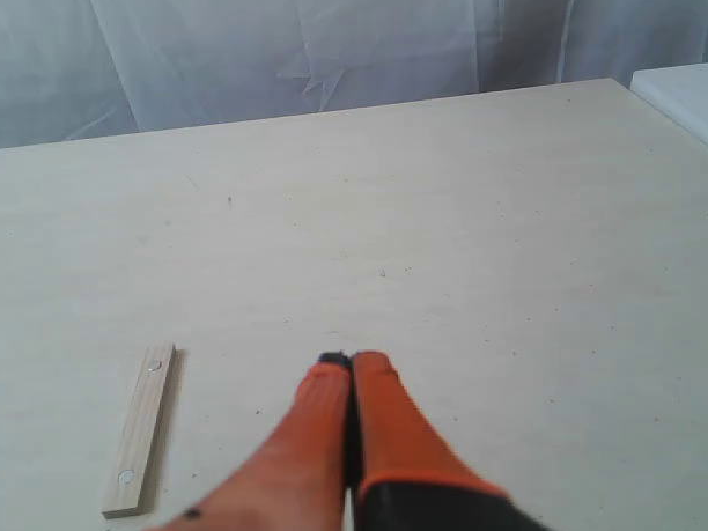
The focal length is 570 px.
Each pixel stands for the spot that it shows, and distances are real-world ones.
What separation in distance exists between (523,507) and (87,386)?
26.0 centimetres

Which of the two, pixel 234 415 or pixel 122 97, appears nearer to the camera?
pixel 234 415

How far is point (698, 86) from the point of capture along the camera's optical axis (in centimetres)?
59.0

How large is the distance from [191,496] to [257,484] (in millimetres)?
249

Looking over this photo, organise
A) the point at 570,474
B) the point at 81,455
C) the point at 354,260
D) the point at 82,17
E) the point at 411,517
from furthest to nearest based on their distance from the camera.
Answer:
the point at 82,17 → the point at 354,260 → the point at 81,455 → the point at 570,474 → the point at 411,517

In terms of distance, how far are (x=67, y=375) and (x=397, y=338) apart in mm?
209

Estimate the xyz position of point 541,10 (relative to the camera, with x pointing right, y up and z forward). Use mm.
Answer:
(231, 313, 693)

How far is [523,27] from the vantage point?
0.703 meters

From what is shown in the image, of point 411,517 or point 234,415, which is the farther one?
point 234,415

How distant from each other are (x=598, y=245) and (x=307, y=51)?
0.462 metres

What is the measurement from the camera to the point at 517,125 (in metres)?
0.585

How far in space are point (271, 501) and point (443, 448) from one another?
2.7 centimetres

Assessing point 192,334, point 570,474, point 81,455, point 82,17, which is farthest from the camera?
point 82,17

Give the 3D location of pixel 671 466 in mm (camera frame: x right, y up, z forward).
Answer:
(153, -97, 282)

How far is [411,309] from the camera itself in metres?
0.384

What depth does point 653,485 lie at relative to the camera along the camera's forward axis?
276 millimetres

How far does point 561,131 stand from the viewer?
567 mm

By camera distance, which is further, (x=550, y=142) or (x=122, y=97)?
(x=122, y=97)

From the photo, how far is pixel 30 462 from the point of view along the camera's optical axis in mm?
319

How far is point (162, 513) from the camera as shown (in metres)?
0.288

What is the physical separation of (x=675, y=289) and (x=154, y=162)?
48.7cm

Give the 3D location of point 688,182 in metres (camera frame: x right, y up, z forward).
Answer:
(0.277, 0.069, 0.474)

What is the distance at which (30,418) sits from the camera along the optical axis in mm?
343
